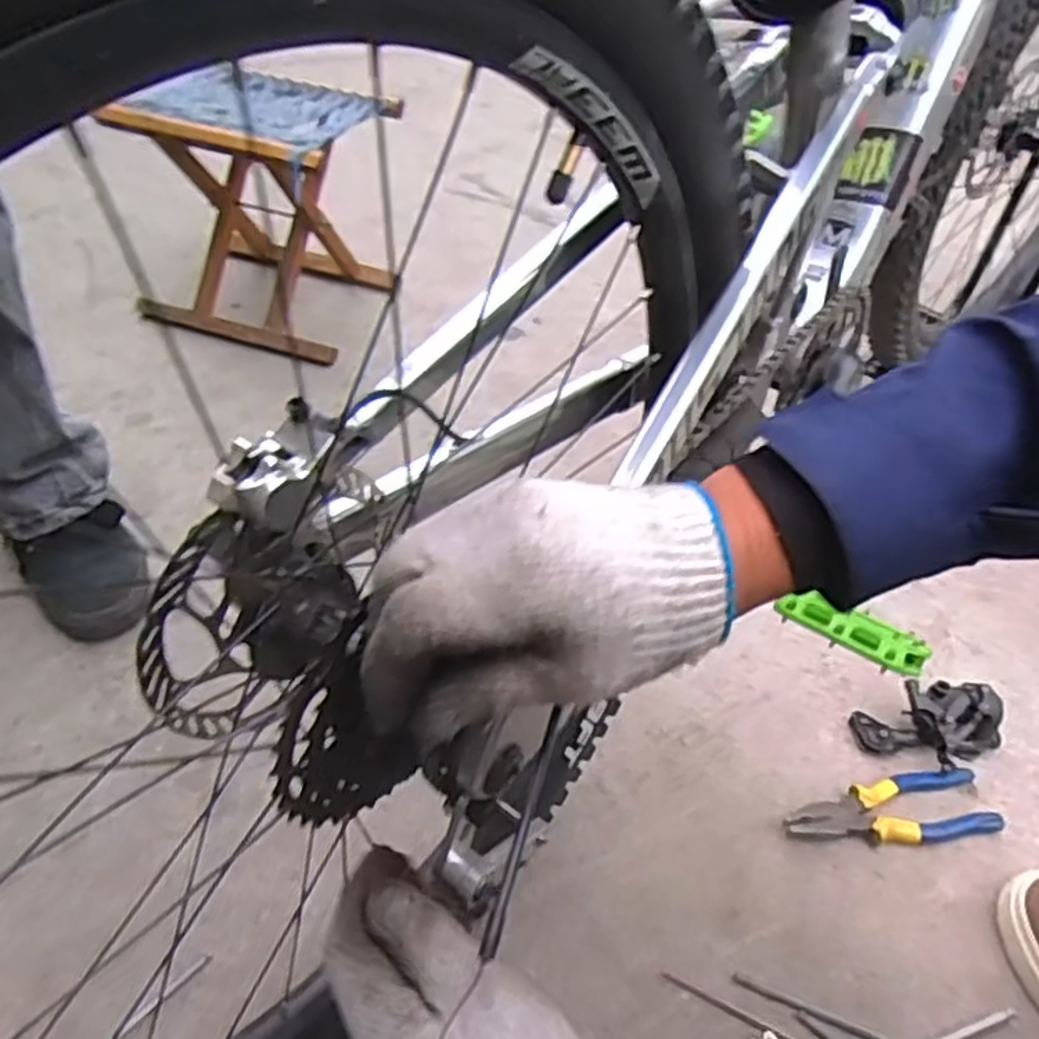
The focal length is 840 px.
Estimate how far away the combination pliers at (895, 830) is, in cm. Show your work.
Opposite edges: (788, 834), (1000, 814)
Actual span across the line of sight ≈ 19.1 cm
Span in pixels = √((1000 - 788)² + (834 - 814)²) = 213 px
Distance from the camera = focal length × actual span / span in pixels = 840 × 19.1 / 213 = 75.3 cm
